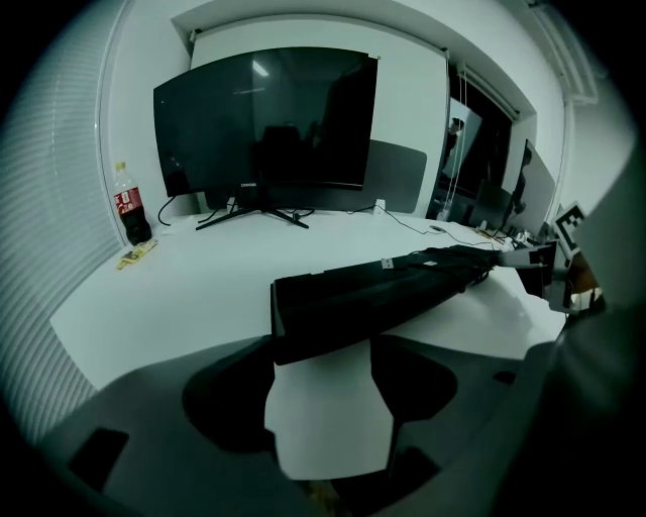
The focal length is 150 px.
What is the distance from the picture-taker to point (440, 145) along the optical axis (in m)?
0.56

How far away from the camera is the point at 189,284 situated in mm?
198

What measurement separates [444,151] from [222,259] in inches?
43.89

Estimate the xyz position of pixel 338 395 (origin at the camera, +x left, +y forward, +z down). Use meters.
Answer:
(-0.015, 0.109, 0.121)

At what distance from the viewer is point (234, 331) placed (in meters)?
0.15

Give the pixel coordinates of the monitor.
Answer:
(263, 121)

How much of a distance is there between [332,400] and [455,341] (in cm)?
17.2

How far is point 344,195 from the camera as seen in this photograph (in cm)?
51.0

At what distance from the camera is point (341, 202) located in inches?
20.71

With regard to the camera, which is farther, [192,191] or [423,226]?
[423,226]

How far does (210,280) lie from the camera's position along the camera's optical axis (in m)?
0.21

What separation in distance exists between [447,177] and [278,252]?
43.76 inches

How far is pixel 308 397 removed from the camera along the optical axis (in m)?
0.11

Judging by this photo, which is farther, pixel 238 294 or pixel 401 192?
pixel 401 192

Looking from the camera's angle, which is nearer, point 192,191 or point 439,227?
point 192,191

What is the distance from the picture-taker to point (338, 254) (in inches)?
11.37

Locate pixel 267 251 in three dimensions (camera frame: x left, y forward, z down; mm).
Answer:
(105, 287, -16)

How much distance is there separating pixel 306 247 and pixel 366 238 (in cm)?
15.2
